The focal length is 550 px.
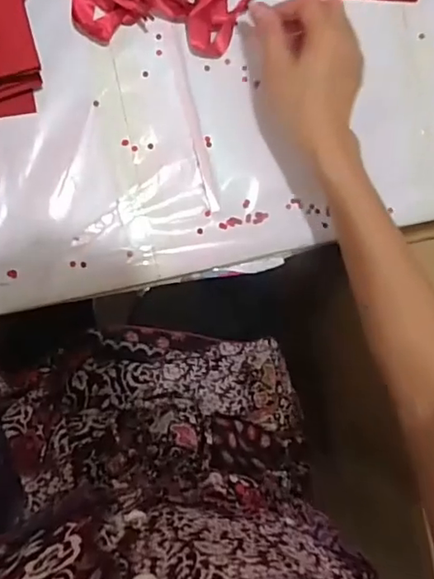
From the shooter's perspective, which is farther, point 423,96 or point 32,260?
point 423,96

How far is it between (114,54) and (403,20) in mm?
272

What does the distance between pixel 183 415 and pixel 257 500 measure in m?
0.141

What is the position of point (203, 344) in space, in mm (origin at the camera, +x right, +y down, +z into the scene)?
(-16, 55, 594)

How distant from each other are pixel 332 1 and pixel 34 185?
0.286 meters

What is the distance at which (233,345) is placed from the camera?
1.964 feet

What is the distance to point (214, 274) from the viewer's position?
523 mm

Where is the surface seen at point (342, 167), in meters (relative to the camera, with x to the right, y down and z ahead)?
(0.096, -0.096, 0.426)

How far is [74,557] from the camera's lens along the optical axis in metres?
0.306

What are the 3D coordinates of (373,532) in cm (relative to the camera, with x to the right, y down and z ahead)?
(17.3, 26.9, 67.3)

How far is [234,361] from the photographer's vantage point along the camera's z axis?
588mm

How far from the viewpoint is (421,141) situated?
20.53 inches

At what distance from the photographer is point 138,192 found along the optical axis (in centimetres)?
46.3

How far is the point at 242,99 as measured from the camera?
47.8 cm

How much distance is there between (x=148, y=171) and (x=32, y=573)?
0.301m

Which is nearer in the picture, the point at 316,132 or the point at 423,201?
the point at 316,132

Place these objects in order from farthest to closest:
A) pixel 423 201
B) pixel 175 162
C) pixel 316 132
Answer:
pixel 423 201
pixel 175 162
pixel 316 132

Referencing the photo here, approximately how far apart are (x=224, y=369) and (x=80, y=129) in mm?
283

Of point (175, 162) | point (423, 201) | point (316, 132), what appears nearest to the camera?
point (316, 132)

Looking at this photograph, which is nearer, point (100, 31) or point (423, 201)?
point (100, 31)

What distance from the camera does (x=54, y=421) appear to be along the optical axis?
0.492 metres

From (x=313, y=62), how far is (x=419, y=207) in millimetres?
179

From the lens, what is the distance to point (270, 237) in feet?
1.609
